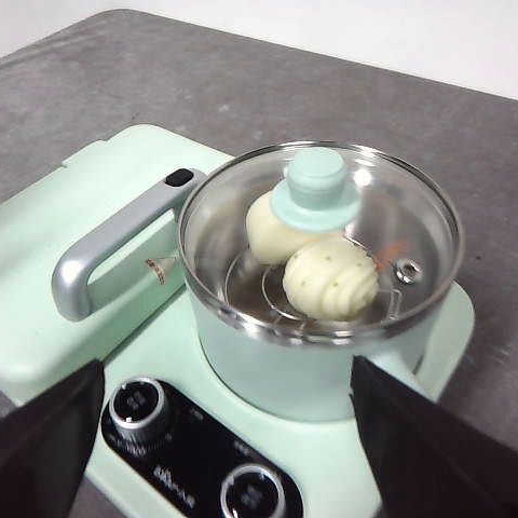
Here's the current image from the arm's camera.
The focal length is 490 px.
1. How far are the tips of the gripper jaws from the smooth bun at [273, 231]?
19.8 cm
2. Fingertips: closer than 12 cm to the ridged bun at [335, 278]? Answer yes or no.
no
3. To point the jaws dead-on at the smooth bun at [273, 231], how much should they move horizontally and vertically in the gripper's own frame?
3.1 cm right; 2.6 cm down
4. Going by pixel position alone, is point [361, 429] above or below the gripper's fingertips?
below
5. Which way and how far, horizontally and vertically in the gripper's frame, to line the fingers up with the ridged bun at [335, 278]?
6.2 cm right; 4.0 cm down
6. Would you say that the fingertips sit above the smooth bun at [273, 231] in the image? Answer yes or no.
no
